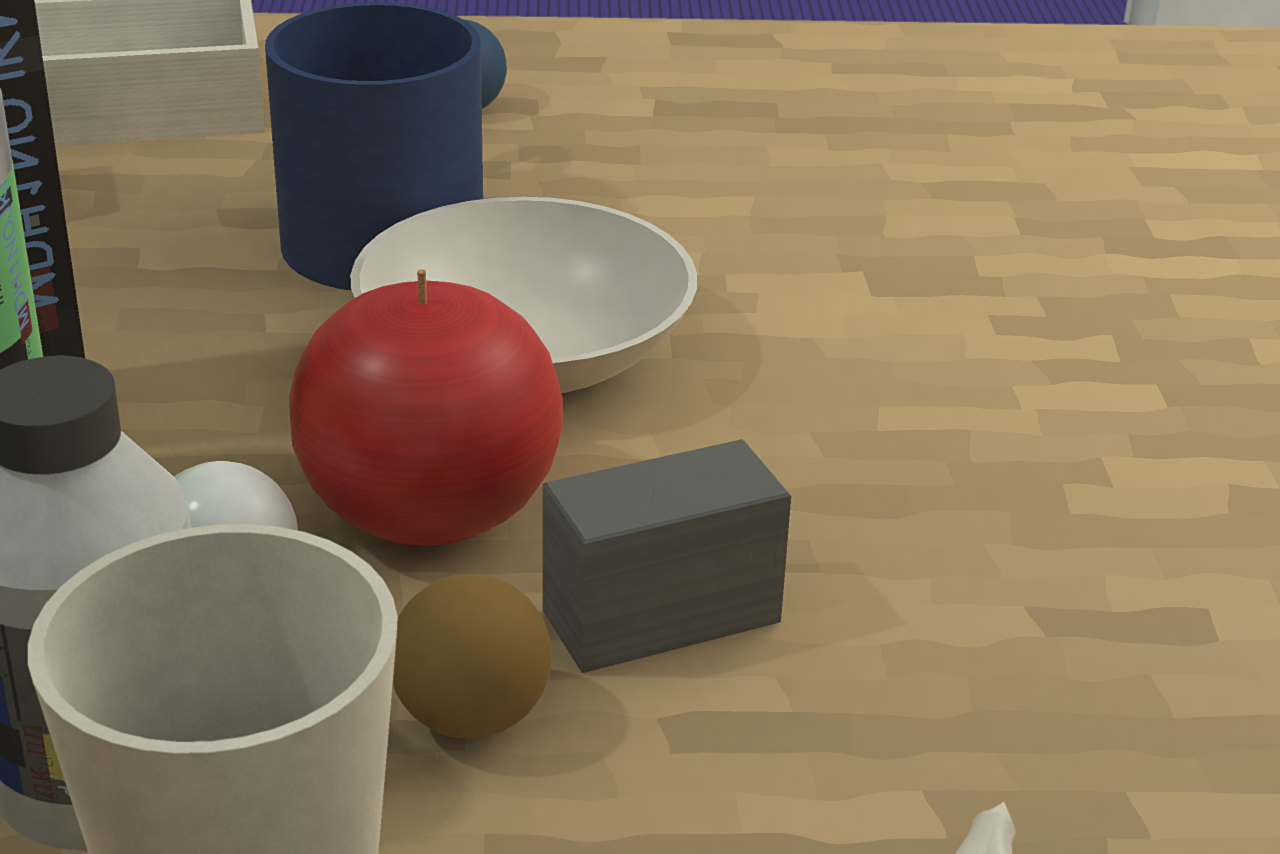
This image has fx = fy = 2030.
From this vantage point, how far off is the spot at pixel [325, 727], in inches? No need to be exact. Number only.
15
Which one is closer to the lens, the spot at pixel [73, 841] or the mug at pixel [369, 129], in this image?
spot at pixel [73, 841]
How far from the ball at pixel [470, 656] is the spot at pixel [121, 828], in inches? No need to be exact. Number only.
5
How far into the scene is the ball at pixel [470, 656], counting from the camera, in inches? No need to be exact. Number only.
20
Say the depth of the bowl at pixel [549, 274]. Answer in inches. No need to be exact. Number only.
29
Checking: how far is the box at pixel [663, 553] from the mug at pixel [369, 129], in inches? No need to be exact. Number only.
9
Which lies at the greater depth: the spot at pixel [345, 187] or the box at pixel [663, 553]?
spot at pixel [345, 187]
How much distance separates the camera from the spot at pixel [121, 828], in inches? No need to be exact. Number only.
16
